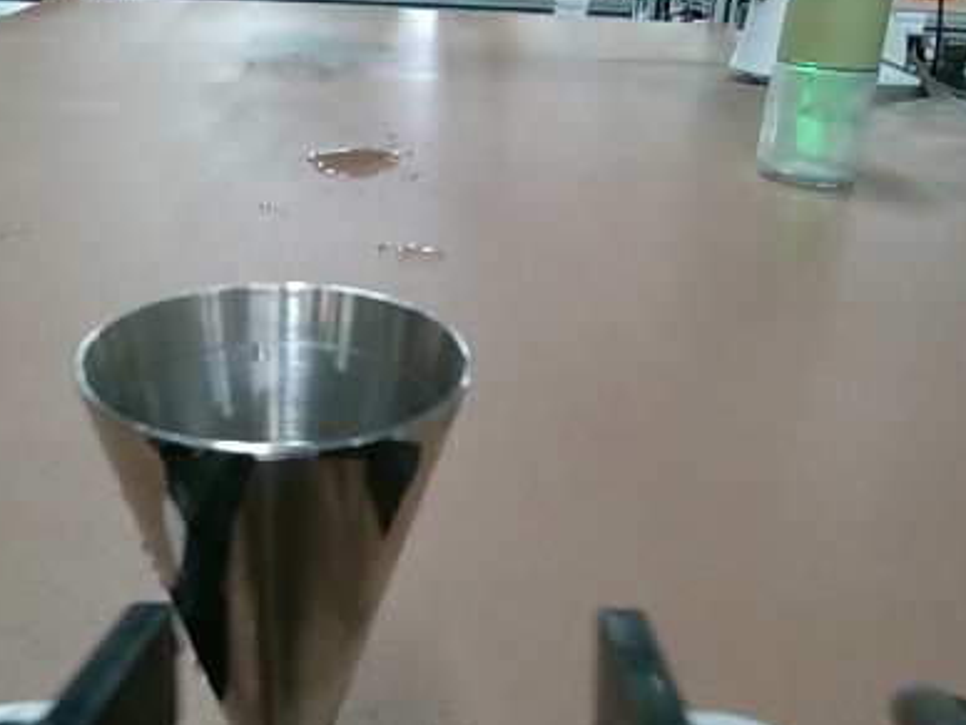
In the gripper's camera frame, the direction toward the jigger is up.
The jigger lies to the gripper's left.
